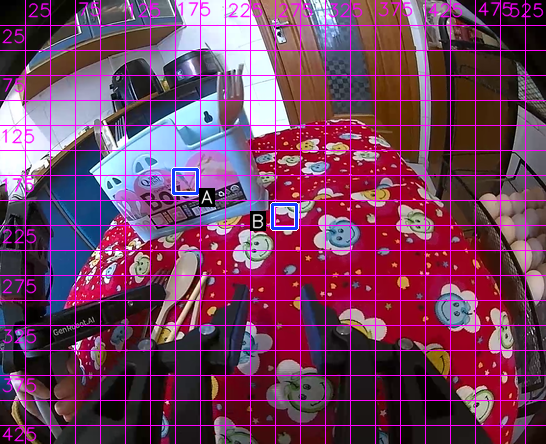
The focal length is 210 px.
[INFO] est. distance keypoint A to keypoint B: 10 cm
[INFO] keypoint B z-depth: 19 cm
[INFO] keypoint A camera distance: 19 cm
